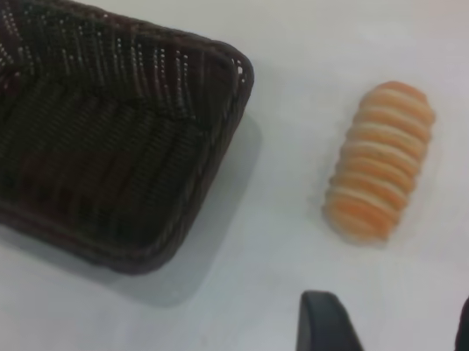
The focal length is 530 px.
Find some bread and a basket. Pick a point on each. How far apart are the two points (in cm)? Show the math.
Bread: at (387, 137), depth ~ 43.6 cm
Basket: at (74, 122), depth ~ 52.7 cm
Difference across the image ~ 27.4 cm
Depth difference = 52.7 - 43.6 = 9.1 cm
Straight-line distance = sqrt(difference across the image**2 + depth difference**2) = sqrt(27.4**2 + 9.1**2) = 28.9 cm
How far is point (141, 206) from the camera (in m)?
0.477
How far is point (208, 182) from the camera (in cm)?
39.8
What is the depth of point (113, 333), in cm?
44.1
